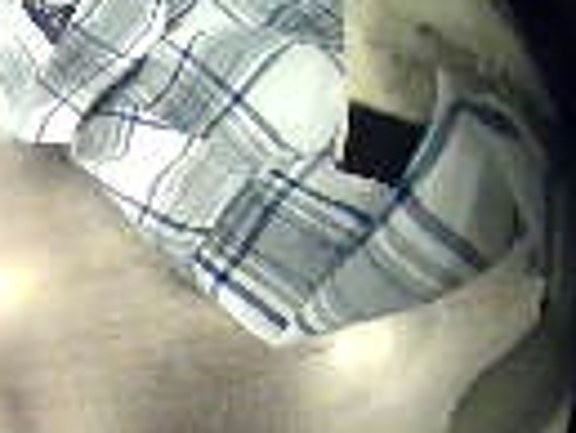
**I need to know if point (136, 283) is closer than 9.1 cm to the camera.**
no

**Say how far point (207, 412) is from point (127, 247).**
approx. 11.1 cm

**From the camera, how far is point (131, 328)?**
approx. 17.5 cm

**how far between point (55, 341) and point (136, 283)**
approx. 6.5 cm

